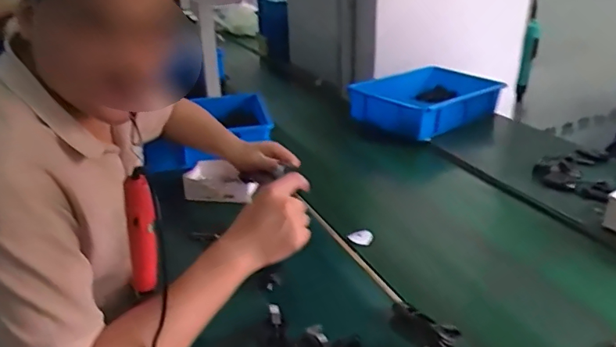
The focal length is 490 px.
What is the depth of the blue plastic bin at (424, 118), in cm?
139.3
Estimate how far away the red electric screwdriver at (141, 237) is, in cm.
60.9
